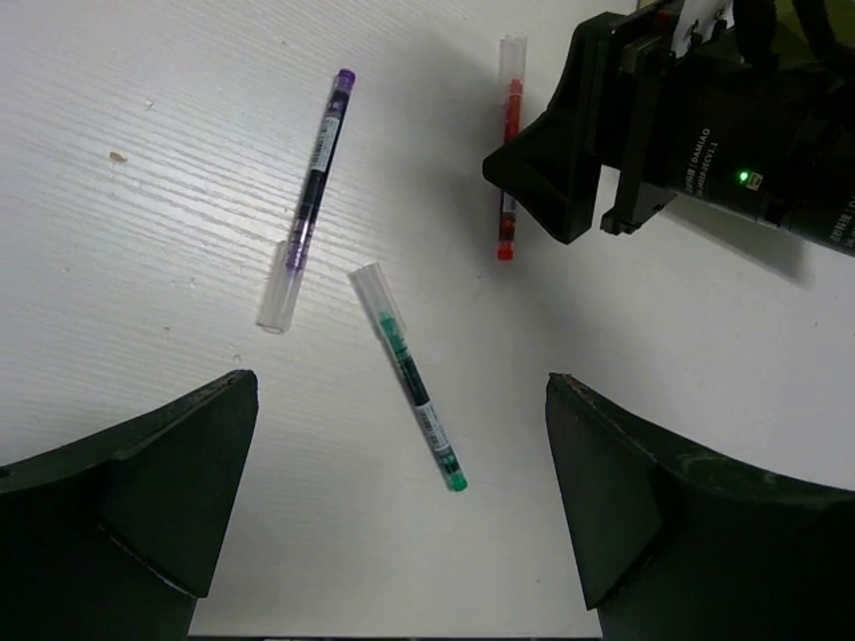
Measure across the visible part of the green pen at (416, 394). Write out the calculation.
Real size ≈ 13.9 cm
Edges: (363, 268), (457, 490)
Size in the image = √((457 − 363)² + (490 − 268)²) = 241 px
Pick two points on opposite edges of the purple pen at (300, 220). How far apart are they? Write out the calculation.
Real size ≈ 14.1 cm
Edges: (271, 331), (341, 70)
Size in the image = √((341 − 271)² + (331 − 70)²) = 270 px
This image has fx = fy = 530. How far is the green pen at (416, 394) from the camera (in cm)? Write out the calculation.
Distance = focal length × real size ÷ size in the image = 530 × 13.9 ÷ 241 = 30.6 cm
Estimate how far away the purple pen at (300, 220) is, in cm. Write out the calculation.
Distance = focal length × real size ÷ size in the image = 530 × 14.1 ÷ 270 = 27.7 cm
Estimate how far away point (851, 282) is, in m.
0.52
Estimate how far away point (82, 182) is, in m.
0.23
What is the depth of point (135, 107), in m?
0.23
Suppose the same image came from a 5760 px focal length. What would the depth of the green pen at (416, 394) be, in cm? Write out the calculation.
Distance = focal length × real size ÷ size in the image = 5760 × 13.9 ÷ 241 = 332.2 cm
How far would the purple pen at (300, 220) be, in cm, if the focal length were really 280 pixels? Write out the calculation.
Distance = focal length × real size ÷ size in the image = 280 × 14.1 ÷ 270 = 14.6 cm
